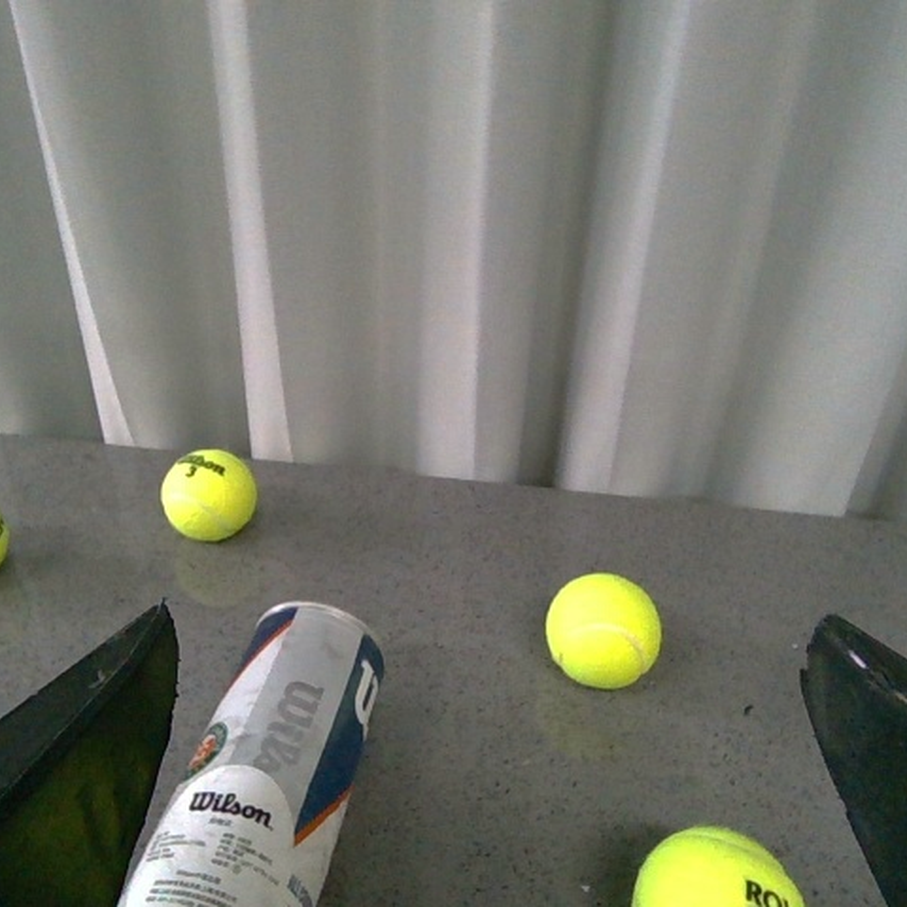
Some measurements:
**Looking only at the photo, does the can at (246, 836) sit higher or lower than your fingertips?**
lower

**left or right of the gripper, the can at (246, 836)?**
left

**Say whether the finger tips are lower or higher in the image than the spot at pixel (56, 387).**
lower

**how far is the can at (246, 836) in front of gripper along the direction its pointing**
10.1 cm

